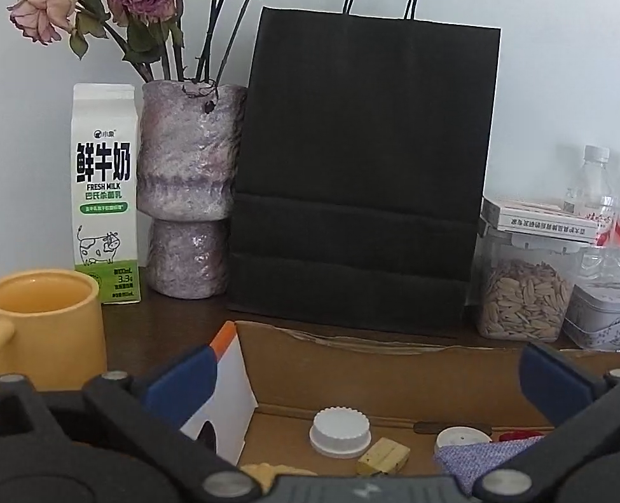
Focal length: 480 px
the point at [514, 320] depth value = 0.47 metres
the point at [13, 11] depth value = 0.35 metres
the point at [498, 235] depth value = 0.45 metres
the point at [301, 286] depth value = 0.50 metres
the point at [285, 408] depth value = 0.33 metres
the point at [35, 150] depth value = 0.64 metres
